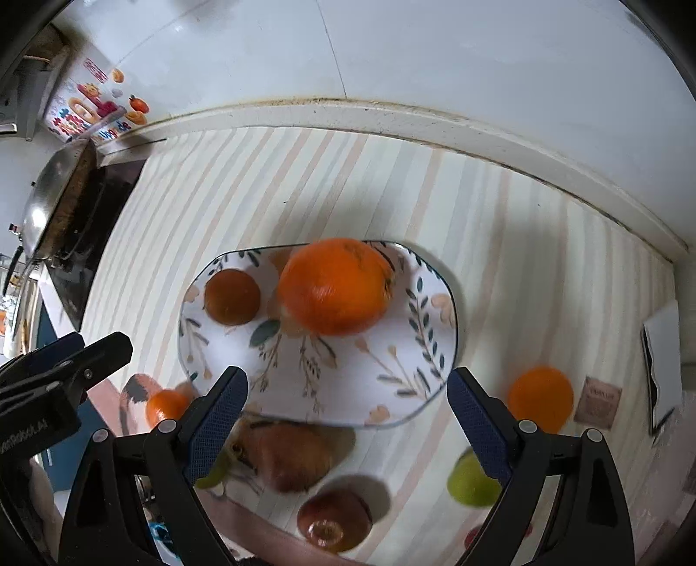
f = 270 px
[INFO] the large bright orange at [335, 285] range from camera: 0.177 meters.
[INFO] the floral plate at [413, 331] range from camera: 0.228 meters.
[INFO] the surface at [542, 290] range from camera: 0.218 meters.
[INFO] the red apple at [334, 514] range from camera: 0.167 meters.
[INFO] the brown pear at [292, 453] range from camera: 0.178 meters.
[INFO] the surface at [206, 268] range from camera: 0.264 meters.
